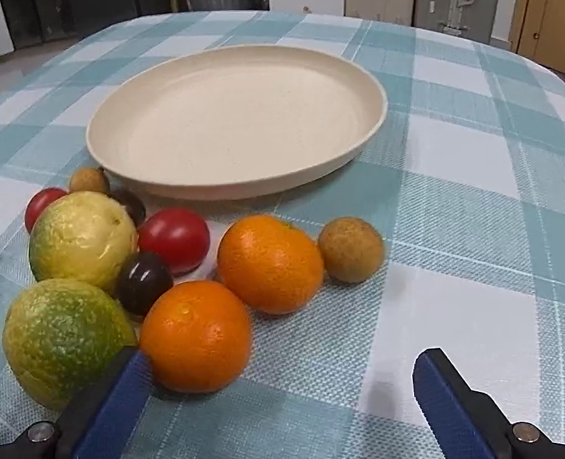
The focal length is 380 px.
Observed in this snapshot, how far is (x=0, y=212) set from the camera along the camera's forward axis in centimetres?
21.0

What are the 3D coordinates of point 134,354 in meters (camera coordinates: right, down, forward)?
(-0.043, 0.036, 0.101)

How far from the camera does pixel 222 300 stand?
12.3 cm

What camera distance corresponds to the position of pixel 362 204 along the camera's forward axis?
0.656 feet

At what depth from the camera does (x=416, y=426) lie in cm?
11.7

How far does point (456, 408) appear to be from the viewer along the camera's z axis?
0.077 metres

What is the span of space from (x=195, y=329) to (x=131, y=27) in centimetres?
58.3

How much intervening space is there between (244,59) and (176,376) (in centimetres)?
28.0

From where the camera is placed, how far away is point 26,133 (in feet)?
0.944

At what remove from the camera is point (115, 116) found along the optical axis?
0.827 ft

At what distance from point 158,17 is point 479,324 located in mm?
637

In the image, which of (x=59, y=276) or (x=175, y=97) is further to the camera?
(x=175, y=97)

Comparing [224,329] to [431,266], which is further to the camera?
[431,266]

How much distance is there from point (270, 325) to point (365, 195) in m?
0.094

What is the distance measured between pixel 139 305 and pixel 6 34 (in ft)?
13.386

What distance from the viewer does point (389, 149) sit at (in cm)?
23.8

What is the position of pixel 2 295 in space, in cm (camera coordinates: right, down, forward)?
(-15.0, 3.3, 16.2)

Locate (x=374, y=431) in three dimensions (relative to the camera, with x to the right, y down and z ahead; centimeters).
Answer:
(3.3, 7.0, 11.8)

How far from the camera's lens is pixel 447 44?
416 mm

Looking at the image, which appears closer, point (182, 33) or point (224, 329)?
point (224, 329)

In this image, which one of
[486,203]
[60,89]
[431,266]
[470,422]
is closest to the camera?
[470,422]

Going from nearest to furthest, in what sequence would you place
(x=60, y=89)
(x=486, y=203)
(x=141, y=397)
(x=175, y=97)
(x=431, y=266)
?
1. (x=141, y=397)
2. (x=431, y=266)
3. (x=486, y=203)
4. (x=175, y=97)
5. (x=60, y=89)

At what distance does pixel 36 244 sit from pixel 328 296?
0.123 m
